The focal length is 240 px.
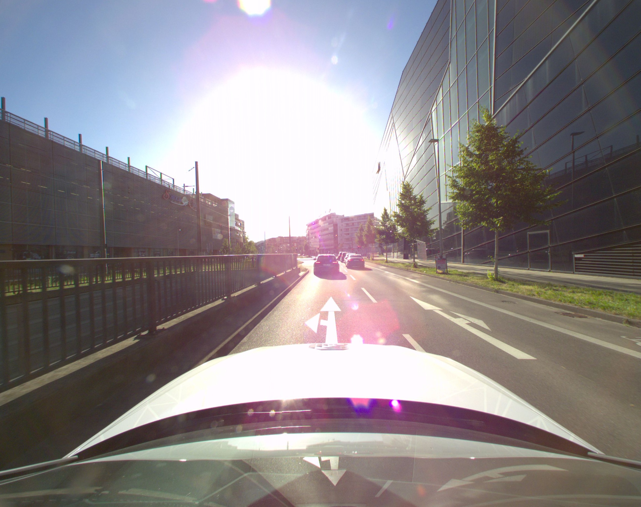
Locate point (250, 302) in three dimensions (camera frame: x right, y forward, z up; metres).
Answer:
(-2.05, 6.58, -1.36)

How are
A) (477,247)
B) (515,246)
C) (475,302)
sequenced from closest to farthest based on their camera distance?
(475,302) < (515,246) < (477,247)

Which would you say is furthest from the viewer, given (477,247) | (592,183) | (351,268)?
(351,268)

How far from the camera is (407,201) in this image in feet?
68.1

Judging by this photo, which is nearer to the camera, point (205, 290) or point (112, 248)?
point (205, 290)

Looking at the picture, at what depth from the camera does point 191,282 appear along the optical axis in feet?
13.6

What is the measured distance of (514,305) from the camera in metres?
6.94

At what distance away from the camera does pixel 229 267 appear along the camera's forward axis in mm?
5701

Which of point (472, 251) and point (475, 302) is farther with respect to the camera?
point (472, 251)

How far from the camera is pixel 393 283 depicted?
11.9m

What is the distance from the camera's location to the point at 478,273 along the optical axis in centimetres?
1410

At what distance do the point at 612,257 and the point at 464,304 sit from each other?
27.8 feet

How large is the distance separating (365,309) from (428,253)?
2448 cm

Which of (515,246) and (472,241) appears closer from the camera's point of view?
(515,246)

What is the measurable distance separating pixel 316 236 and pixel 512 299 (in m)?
51.3

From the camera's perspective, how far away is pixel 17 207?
1393 inches

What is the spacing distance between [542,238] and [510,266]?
2.99 m

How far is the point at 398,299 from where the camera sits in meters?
7.86

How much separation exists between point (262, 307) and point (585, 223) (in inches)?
572

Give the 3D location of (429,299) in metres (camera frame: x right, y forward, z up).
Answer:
(3.41, 7.87, -1.54)

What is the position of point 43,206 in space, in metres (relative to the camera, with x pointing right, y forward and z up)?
(-45.68, 38.98, 7.36)

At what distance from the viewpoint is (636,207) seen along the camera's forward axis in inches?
357

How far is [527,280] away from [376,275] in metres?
7.54
